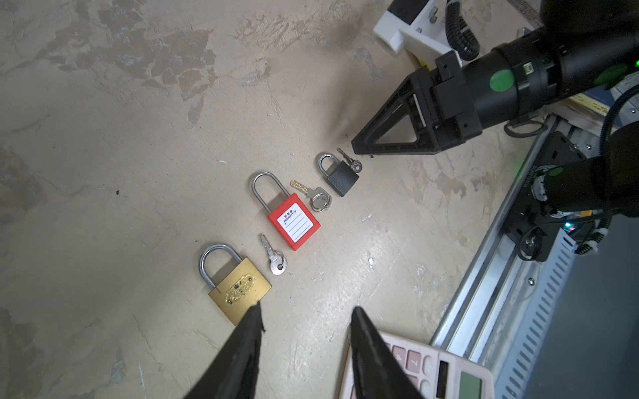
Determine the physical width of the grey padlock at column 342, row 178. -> Around 3.1 centimetres
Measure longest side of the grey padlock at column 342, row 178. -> Around 5.2 centimetres
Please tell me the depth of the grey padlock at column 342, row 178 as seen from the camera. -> Around 26.6 centimetres
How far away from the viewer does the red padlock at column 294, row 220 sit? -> Around 23.7 centimetres
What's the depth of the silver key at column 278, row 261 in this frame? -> Around 24.5 centimetres
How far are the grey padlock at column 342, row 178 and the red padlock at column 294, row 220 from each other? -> Around 7.7 centimetres
